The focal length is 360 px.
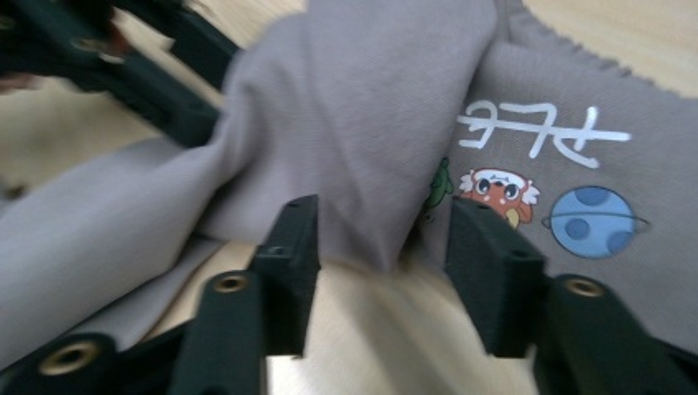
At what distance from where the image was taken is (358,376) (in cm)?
11.3

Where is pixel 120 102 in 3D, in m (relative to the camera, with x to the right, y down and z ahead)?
(-0.084, -0.035, 0.132)

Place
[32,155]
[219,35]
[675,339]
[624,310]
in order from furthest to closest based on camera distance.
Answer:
[32,155] → [219,35] → [675,339] → [624,310]

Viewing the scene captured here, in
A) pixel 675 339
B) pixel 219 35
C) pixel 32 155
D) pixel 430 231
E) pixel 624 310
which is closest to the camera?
pixel 624 310

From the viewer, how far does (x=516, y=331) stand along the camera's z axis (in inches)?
2.84

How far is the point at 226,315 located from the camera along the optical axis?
0.06 metres

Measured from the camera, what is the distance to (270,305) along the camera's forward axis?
0.236 feet

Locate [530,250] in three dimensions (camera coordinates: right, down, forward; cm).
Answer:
(3.6, 1.1, 7.1)

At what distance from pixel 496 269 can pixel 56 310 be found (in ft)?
0.50

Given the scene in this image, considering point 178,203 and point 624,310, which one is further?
point 178,203

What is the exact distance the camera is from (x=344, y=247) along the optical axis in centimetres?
13.0

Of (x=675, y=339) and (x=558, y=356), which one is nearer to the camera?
(x=558, y=356)

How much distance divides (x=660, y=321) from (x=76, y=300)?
0.611 feet

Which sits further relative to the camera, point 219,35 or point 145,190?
point 219,35

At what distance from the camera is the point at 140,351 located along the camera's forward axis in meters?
0.06

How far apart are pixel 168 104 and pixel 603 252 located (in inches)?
6.24

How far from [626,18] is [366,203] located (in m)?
0.17

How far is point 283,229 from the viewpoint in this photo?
0.08m

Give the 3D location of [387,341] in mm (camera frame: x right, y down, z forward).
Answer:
(13, 47, 117)

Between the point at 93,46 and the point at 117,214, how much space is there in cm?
5.9

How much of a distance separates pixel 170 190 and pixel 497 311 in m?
0.12

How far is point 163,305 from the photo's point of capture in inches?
5.48

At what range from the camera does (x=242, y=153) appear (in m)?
0.14
